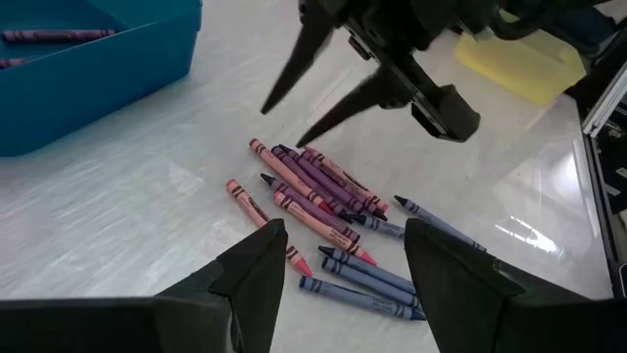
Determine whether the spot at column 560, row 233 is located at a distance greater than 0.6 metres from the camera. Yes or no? No.
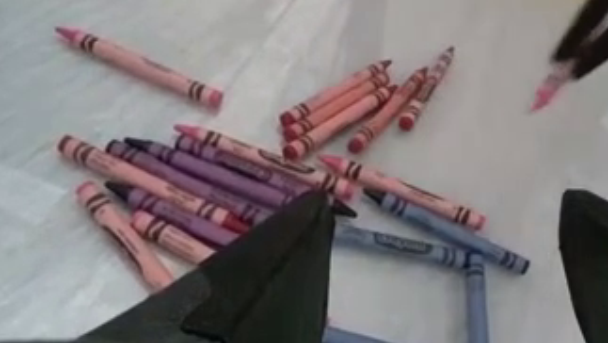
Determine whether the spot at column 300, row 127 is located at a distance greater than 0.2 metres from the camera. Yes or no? Yes.
